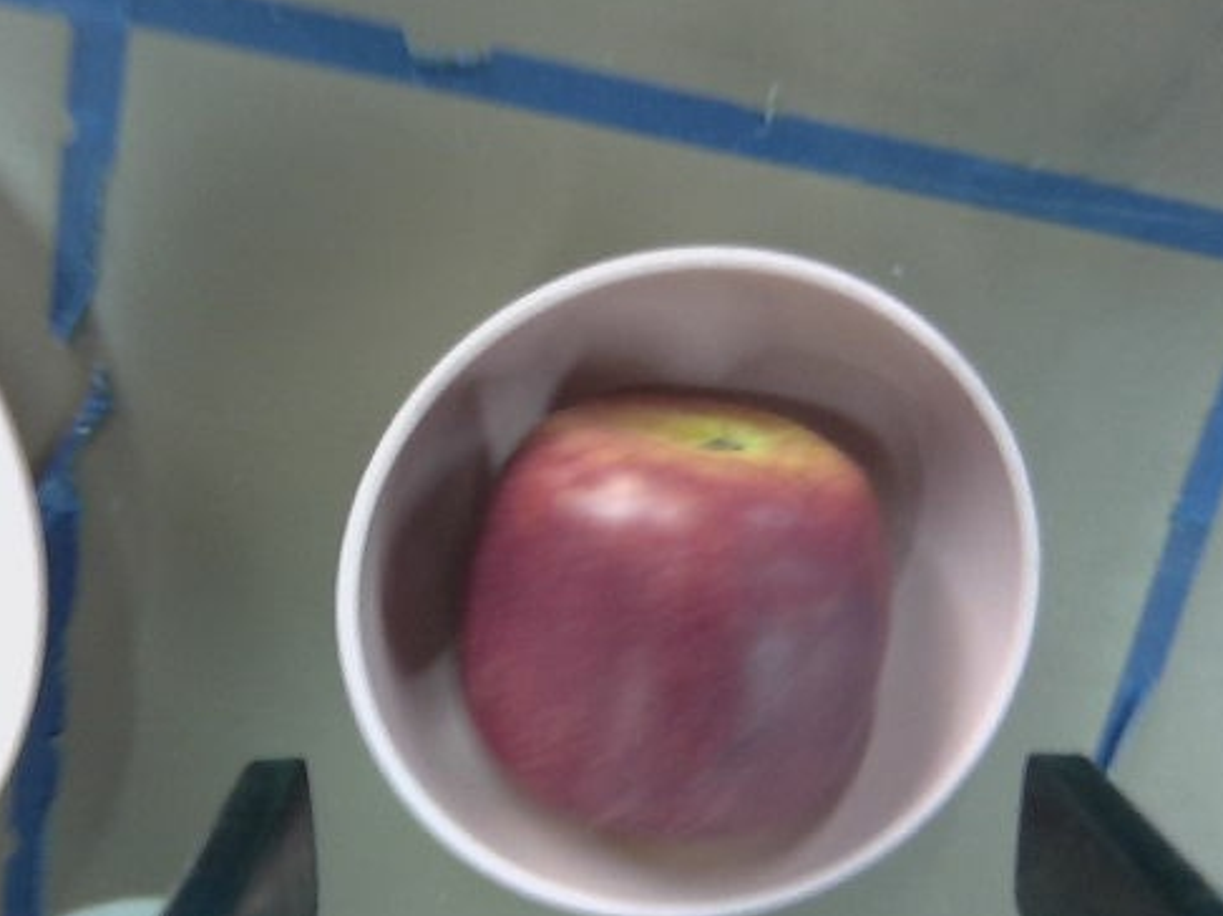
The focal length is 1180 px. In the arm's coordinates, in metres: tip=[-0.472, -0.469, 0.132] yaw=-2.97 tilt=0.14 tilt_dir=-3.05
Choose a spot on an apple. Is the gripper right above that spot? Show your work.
Apple: pixel (675, 610)
Going straight down, the gripper lands at: (628, 709)
Error right in the image ≈ 0.007 m
Error up in the image ≈ 0.017 m
Image right, in the arm's axes = (cos(yaw), sin(yaw)) = (cos(-2.97), sin(-2.97)) = (-0.985, -0.171)
Image up, in the arm's axes = (-sin(yaw), cos(yaw)) = (0.171, -0.985)
Move = error right × image right + error up × image up = 0.007 × (-0.985, -0.171) + 0.017 × (0.171, -0.985) = (-0.004, -0.018) m
New position = tip + move = (-0.472, -0.469) + (-0.004, -0.018) = (-0.476, -0.487) m
Length of the move = √((-0.004)² + (-0.018)²) = 0.018 m
Lined up (within 0.02 m)? 0.018 < 0.02, so yes
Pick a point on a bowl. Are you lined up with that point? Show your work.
Bowl: pixel (738, 320)
Going straight down, the gripper lands at: (628, 709)
Error right in the image ≈ 0.029 m
Error up in the image ≈ 0.058 m
Image right, in the arm's axes = (cos(yaw), sin(yaw)) = (cos(-2.97), sin(-2.97)) = (-0.985, -0.171)
Image up, in the arm's axes = (-sin(yaw), cos(yaw)) = (0.171, -0.985)
Move = error right × image right + error up × image up = 0.029 × (-0.985, -0.171) + 0.058 × (0.171, -0.985) = (-0.019, -0.062) m
New position = tip + move = (-0.472, -0.469) + (-0.019, -0.062) = (-0.491, -0.531) m
Length of the move = √((-0.019)² + (-0.062)²) = 0.065 m
Lined up (within 0.02 m)? 0.065 ≥ 0.02, so no
